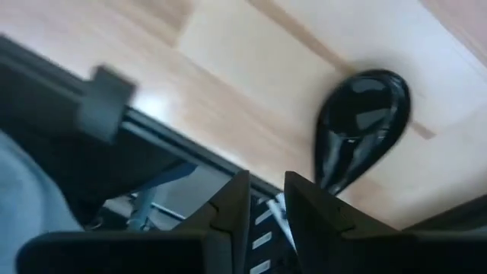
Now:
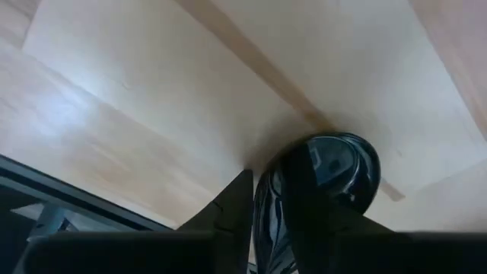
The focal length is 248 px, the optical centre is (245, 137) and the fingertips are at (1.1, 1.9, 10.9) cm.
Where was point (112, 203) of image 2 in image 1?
[214, 154]
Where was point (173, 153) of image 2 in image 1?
[255, 111]
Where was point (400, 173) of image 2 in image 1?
[428, 112]
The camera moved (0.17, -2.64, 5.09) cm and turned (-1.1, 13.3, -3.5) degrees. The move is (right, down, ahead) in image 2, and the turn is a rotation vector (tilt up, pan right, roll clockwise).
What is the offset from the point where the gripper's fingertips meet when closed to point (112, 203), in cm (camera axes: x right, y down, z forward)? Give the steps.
Same point in image 1: (214, 154)
Lens distortion: small
Corrected for the turn = (214, 154) rotated by (1.1, -13.3, 3.5) degrees = (152, 146)
Parallax in y = 146 - 203 = -57 px
Pixels from centre = 146 - 137 = 9 px
Depth = (focal length * move down - pixels from centre * move ahead) / parallax = (248 * (-2.64) - 9 * 5.09) / (-57) = (-654.72 - 45.81) / (-57) = -700.53 / (-57) = 12.3 cm
Right of the camera = (x - centre x) * depth / focal length = (112 - 245) * 12.3 / 248 = -6.6 cm
Down from the camera = (y - centre y) * depth / focal length = (203 - 137) * 12.3 / 248 = 3.3 cm
Offset = (right, down, depth) - fingertips = (-6.6, 3.3, 12.3) - (1.1, 1.9, 10.9) = (-7.7, 1.4, 1.4) cm
Would closing now pinch that exact spot? no
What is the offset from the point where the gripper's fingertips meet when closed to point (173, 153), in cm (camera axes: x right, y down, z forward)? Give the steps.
Same point in image 1: (255, 111)
Lens distortion: small
Corrected for the turn = (255, 111) rotated by (1.1, -13.3, 3.5) degrees = (199, 105)
Parallax in y = 105 - 153 = -48 px
Pixels from centre = 105 - 137 = -32 px
Depth = (focal length * move down - pixels from centre * move ahead) / parallax = (248 * (-2.64) - (-32) * 5.09) / (-48) = (-654.72 - (-162.88)) / (-48) = -491.84 / (-48) = 10.2 cm
Right of the camera = (x - centre x) * depth / focal length = (173 - 245) * 10.2 / 248 = -3.0 cm
Down from the camera = (y - centre y) * depth / focal length = (153 - 137) * 10.2 / 248 = 0.7 cm
Offset = (right, down, depth) - fingertips = (-3.0, 0.7, 10.2) - (1.1, 1.9, 10.9) = (-4.1, -1.2, -0.7) cm
Would closing now pinch that exact spot? maybe
